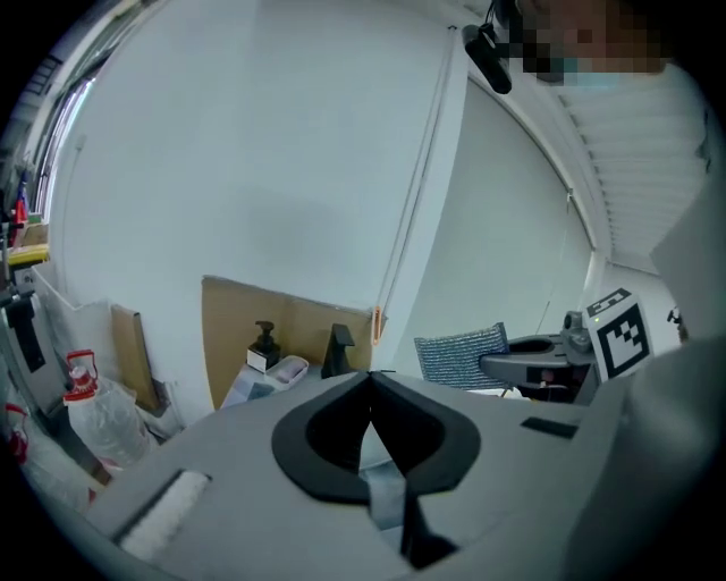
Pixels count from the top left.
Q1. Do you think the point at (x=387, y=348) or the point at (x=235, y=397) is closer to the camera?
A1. the point at (x=235, y=397)

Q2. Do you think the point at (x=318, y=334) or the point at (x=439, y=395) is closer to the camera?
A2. the point at (x=439, y=395)

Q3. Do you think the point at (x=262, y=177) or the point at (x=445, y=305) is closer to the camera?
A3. the point at (x=262, y=177)

